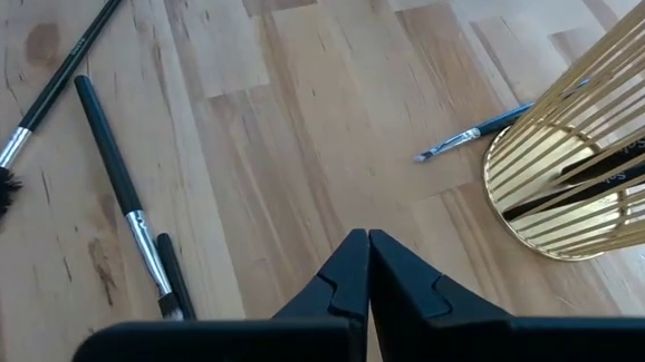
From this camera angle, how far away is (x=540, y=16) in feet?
0.762

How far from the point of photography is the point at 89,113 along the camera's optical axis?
0.601 ft

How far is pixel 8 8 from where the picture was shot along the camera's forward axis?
0.683 feet

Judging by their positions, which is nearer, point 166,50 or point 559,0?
point 166,50

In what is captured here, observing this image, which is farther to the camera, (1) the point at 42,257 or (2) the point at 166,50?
(2) the point at 166,50

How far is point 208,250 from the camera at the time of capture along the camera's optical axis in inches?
6.53

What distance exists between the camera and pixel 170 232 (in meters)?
0.168

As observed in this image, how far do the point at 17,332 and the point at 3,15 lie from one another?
0.563 feet

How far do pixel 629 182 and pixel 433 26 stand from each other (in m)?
0.145

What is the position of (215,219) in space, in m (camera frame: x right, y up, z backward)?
(-0.049, -0.018, -0.171)

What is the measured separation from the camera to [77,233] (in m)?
0.166

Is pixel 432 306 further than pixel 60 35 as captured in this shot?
No

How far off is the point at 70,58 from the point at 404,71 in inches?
7.14

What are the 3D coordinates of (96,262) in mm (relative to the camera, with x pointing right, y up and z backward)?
(-99, -36, -161)

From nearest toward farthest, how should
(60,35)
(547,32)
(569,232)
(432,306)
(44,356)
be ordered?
(432,306), (44,356), (569,232), (60,35), (547,32)

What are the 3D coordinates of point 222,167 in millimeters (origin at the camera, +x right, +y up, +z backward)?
(-49, 7, -181)

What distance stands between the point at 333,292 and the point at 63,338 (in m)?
0.143

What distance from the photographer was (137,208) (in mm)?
168

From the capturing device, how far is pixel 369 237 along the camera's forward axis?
3.86 inches

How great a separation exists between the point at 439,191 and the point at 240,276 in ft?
0.345

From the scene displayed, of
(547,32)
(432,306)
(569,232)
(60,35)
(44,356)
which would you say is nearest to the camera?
(432,306)

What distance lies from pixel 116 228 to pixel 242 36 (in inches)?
4.89

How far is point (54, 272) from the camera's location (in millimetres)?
159
